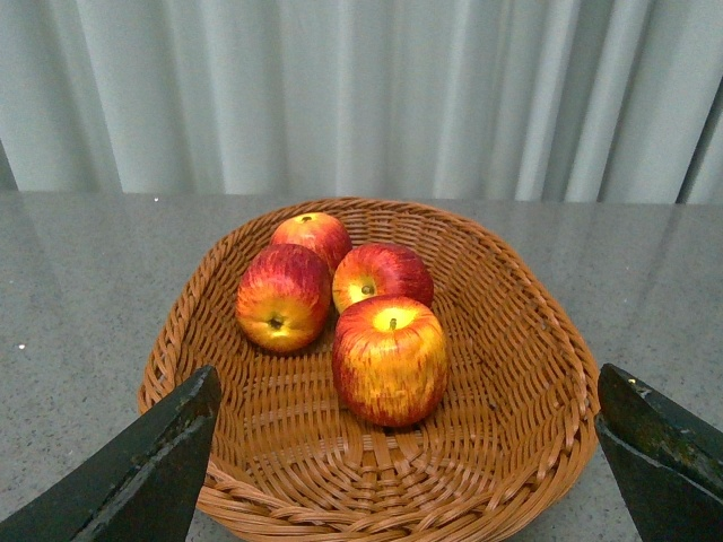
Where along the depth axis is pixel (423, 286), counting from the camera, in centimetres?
30.8

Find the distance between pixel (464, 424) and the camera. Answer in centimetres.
26.5

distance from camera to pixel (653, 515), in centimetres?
8.2

